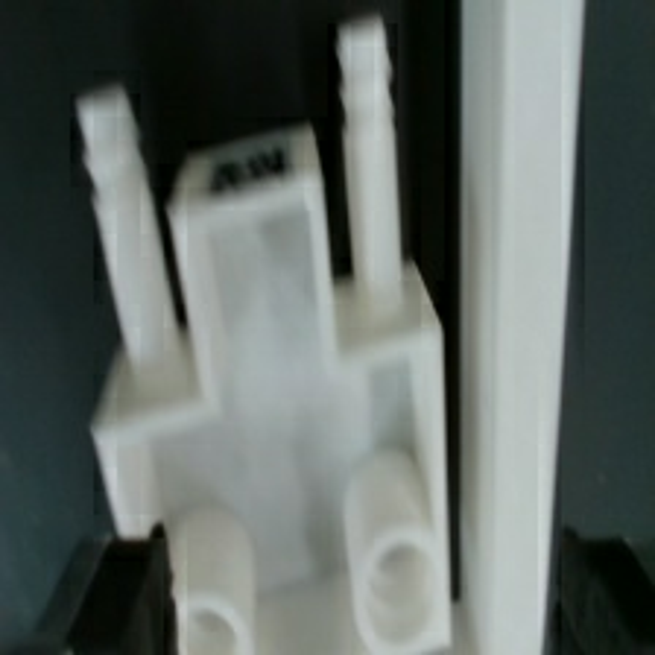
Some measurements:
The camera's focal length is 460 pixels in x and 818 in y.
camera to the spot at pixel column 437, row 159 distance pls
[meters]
Roughly 0.151 m.
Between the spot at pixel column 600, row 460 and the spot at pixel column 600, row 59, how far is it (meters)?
Estimated: 0.094 m.
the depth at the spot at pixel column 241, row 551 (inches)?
The depth is 6.5 in.
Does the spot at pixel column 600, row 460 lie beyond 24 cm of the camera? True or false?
False
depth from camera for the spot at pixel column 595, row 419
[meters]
It's roughly 0.187 m from the lens.
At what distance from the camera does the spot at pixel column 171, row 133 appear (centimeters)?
Close to 14.1 cm.
